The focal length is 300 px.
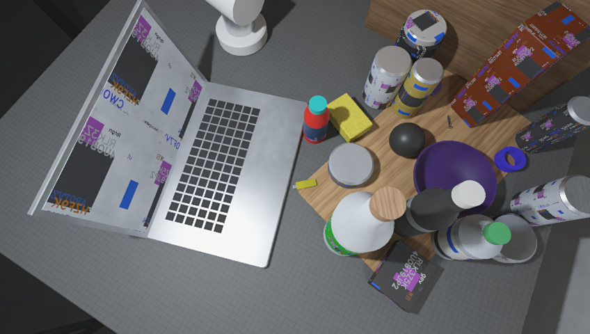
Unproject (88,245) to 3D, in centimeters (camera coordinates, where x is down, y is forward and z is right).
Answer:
(14.6, 56.3, -38.6)

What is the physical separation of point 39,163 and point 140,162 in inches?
11.06

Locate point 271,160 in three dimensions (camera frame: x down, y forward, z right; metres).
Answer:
(-0.013, 0.596, -0.046)

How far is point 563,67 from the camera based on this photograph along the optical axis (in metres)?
0.51

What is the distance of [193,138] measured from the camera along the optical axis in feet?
2.01

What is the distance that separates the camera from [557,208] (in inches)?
18.45

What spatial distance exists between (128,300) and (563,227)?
1125 mm

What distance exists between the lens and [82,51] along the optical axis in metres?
0.70

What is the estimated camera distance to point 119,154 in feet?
1.53

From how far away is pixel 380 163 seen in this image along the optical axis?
60.0 centimetres

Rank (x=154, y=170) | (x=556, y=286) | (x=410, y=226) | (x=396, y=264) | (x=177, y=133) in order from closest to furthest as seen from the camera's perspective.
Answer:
(x=410, y=226) → (x=396, y=264) → (x=154, y=170) → (x=177, y=133) → (x=556, y=286)

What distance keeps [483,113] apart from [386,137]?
0.589 feet

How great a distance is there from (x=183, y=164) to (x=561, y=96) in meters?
0.80

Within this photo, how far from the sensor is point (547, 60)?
42.3 cm

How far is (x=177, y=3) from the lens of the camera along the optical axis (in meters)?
0.74

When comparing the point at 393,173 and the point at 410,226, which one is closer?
the point at 410,226

